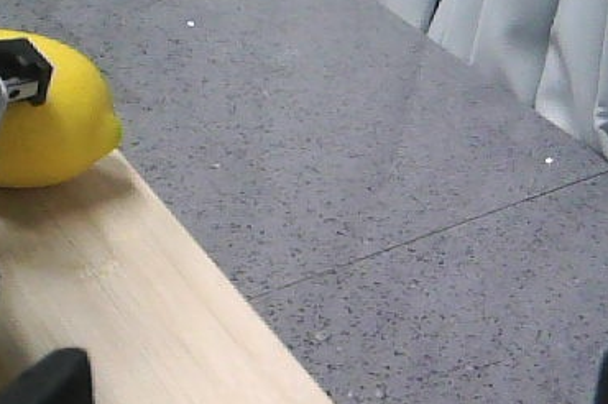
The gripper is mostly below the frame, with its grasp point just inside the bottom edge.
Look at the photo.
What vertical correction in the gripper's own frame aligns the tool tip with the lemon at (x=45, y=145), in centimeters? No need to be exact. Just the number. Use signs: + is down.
3

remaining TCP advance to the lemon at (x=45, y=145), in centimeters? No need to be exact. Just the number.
21

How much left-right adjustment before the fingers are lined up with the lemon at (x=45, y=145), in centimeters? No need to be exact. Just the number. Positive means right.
-12

